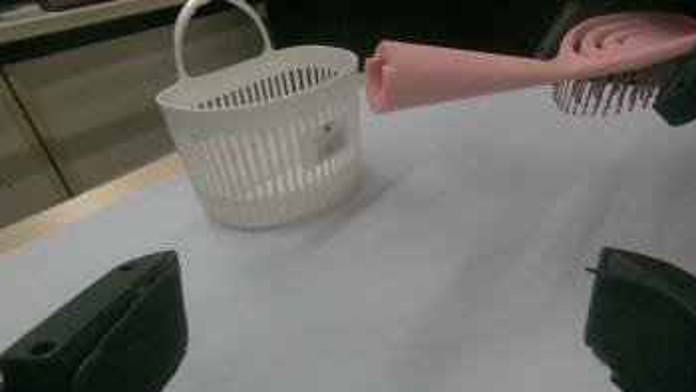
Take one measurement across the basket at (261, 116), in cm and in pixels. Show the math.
Real size ~ 14.2 cm
Edge pixels: (164, 114), (358, 114)
Apparent size = 358 - 164 = 194 px
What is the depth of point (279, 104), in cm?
27.9
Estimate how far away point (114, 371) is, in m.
0.07
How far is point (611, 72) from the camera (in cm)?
20.0
